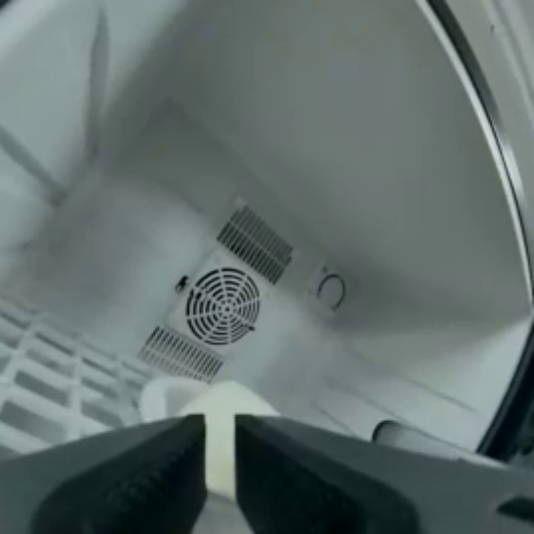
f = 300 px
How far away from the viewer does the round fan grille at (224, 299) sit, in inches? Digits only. 11.5
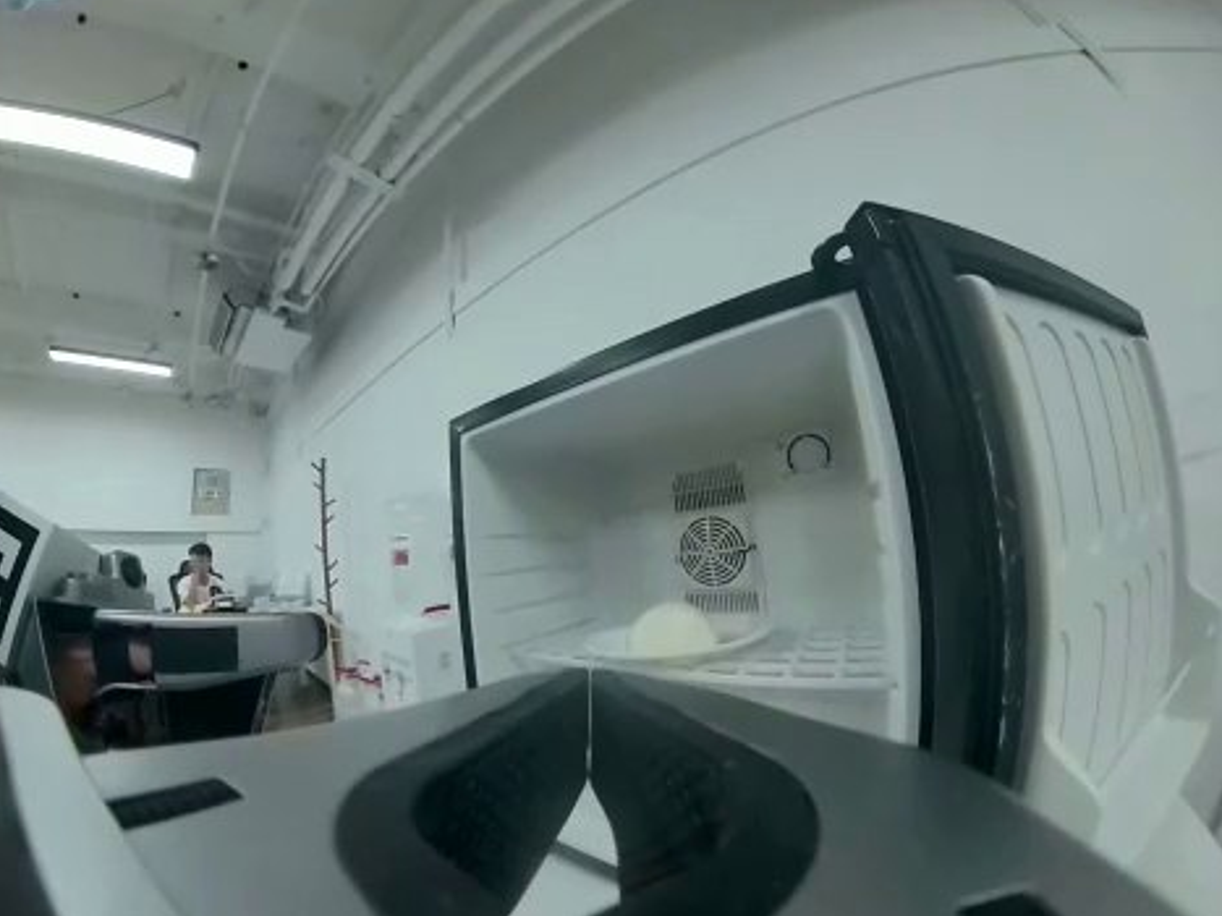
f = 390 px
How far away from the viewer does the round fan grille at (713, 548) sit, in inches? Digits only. 17.2
